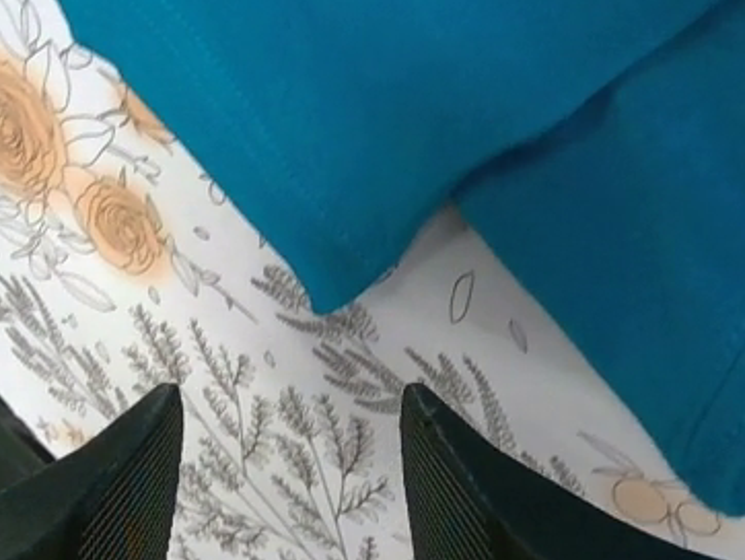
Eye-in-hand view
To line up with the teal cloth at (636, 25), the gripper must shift right.
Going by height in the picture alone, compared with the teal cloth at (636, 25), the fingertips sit lower.
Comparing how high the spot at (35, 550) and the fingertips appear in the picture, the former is lower.
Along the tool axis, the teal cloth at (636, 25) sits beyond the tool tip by 0.025 metres.
